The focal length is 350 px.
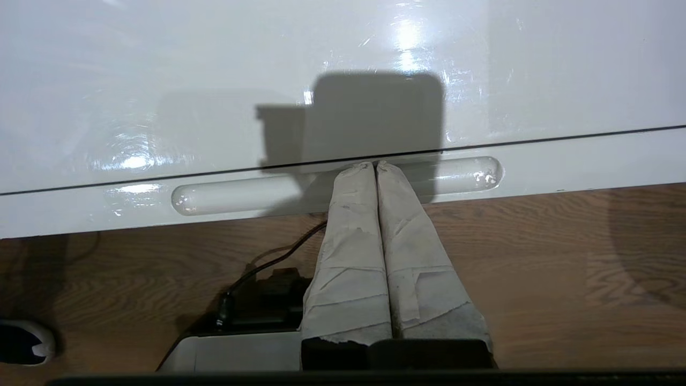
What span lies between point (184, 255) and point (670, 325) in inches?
42.26

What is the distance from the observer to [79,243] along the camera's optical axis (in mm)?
821

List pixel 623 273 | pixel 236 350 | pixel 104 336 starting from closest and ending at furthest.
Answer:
pixel 236 350 < pixel 623 273 < pixel 104 336

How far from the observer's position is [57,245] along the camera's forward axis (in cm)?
82.8

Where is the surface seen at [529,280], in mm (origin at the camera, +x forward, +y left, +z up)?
(735, -395, -185)

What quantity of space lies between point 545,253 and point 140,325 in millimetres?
960

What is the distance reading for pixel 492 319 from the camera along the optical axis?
0.764 metres

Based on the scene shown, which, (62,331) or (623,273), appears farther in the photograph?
(62,331)

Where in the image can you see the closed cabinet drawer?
(589, 157)

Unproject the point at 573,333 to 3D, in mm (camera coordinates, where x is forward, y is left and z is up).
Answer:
(752, -500, -306)

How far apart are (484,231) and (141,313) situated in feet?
2.723

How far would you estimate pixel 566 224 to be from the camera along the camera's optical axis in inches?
27.63

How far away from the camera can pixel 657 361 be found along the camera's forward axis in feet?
2.480

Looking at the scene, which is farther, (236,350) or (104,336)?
(104,336)

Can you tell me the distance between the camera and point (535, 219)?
0.705 meters

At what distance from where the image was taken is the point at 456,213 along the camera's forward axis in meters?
0.718

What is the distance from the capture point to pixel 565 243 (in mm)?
710

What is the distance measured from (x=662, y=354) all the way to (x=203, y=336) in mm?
945
